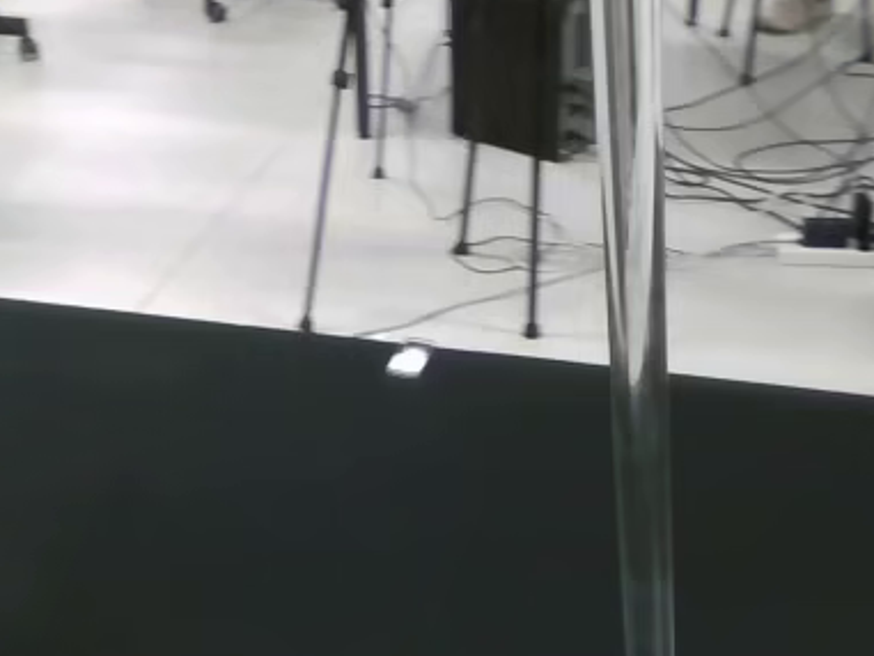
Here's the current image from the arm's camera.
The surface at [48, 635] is 0.0 cm above the tabletop.
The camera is 45.7 cm above the tabletop.
